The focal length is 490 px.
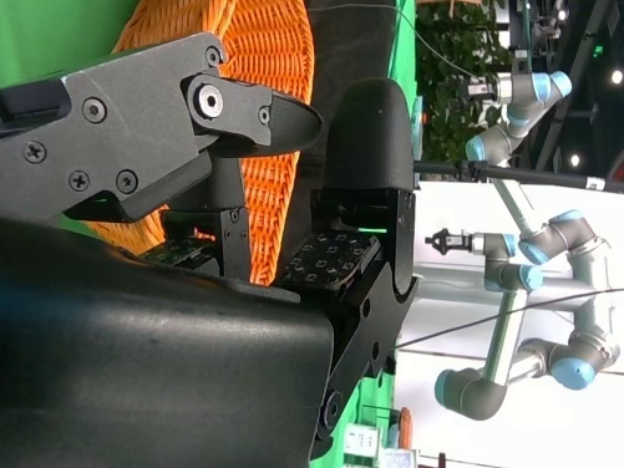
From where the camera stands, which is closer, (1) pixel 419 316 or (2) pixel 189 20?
(2) pixel 189 20

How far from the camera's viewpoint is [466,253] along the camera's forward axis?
64.74 inches

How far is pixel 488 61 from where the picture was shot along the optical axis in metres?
4.927

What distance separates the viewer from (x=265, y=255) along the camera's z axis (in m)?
0.398

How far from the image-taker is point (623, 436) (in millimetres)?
1777

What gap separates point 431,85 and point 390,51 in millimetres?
4095

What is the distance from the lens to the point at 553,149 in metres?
5.924

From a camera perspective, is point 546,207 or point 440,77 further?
point 440,77

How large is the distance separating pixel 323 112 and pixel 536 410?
60.34 inches

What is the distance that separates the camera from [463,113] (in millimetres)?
4799

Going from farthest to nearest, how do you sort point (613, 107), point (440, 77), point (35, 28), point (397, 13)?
point (613, 107)
point (440, 77)
point (397, 13)
point (35, 28)

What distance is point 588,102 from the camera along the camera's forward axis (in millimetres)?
5651

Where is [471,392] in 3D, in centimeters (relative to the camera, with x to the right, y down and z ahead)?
(46.4, 46.2, 140.5)

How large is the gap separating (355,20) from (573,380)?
1.295 meters

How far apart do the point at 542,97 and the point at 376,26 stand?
1.661 ft

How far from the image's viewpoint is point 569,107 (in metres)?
5.829

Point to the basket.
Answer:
[236, 20]

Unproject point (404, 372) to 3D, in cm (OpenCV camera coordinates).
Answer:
(37.6, 56.3, 198.1)
